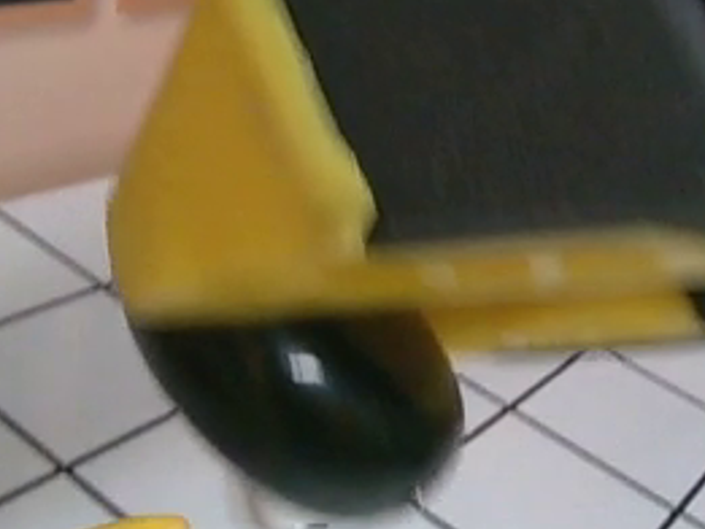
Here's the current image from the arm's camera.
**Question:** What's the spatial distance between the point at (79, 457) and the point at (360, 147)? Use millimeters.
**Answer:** About 404 millimeters

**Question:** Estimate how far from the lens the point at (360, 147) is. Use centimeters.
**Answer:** About 9.4 centimeters

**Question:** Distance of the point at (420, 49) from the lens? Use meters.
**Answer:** About 0.092 meters

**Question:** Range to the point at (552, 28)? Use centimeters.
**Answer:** About 8.9 centimeters

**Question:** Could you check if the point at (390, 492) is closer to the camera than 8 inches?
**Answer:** Yes

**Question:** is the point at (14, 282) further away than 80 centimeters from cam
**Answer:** No

